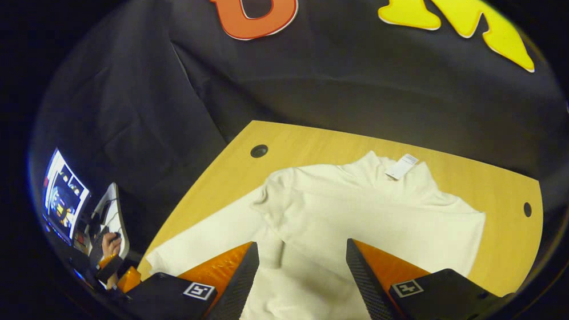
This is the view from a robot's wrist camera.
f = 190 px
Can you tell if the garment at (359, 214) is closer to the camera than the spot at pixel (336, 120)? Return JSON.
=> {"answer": true}
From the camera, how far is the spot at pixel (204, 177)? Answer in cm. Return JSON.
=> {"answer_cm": 52.2}
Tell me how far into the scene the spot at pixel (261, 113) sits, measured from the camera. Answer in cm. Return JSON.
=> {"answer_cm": 62.3}
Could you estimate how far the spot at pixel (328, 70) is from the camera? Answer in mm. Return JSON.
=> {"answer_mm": 365}
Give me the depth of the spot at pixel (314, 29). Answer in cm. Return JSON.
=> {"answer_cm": 29.1}
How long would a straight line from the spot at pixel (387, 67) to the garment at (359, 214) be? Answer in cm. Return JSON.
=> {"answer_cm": 34.5}
